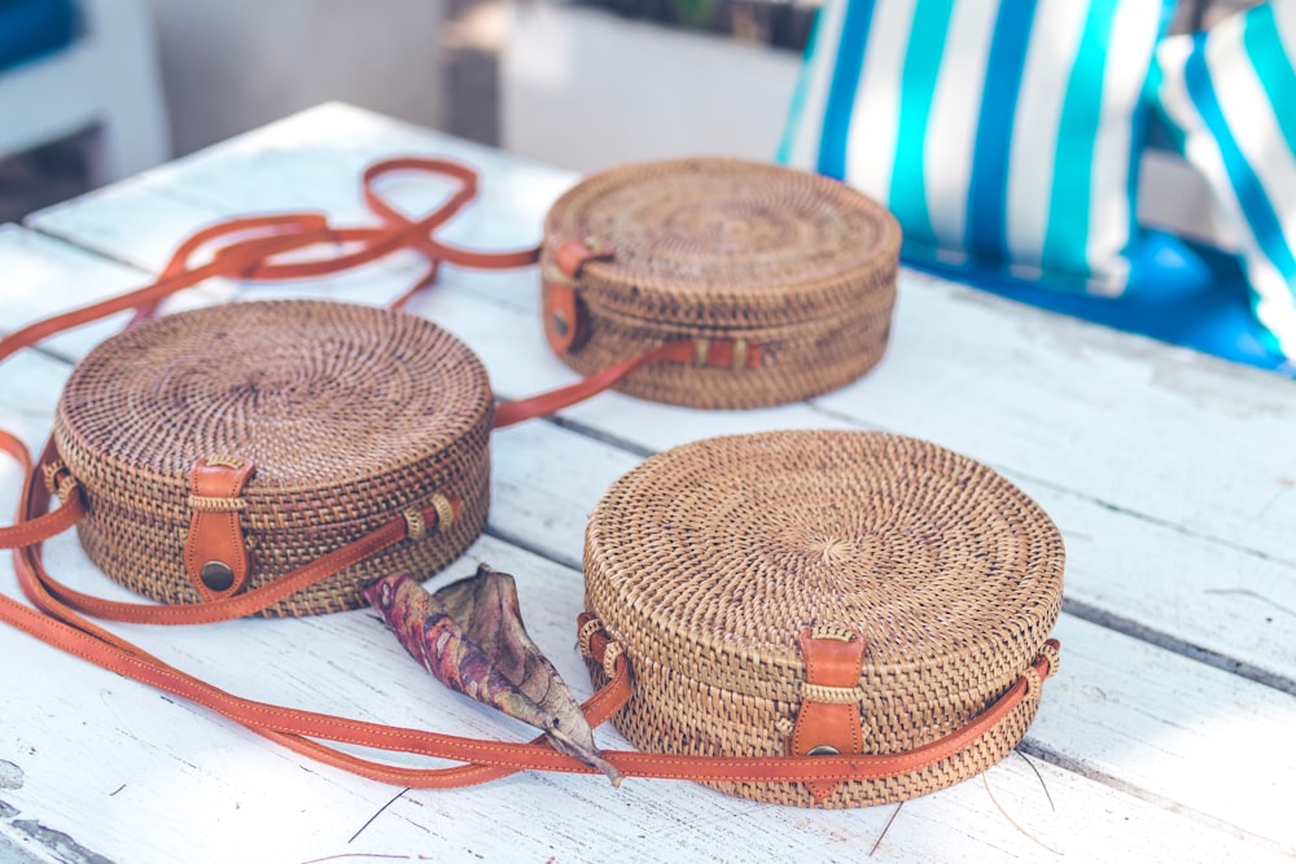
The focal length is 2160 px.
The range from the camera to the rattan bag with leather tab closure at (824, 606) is 35.2 in.
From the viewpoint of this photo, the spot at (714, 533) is 37.3 in away.
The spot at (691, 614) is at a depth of 34.9 in.
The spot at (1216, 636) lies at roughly 39.0 in from the camera.
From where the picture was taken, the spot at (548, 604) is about 39.6 in away.
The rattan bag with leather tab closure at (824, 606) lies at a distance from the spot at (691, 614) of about 2.2 in.
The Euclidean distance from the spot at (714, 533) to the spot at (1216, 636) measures 9.5 in.
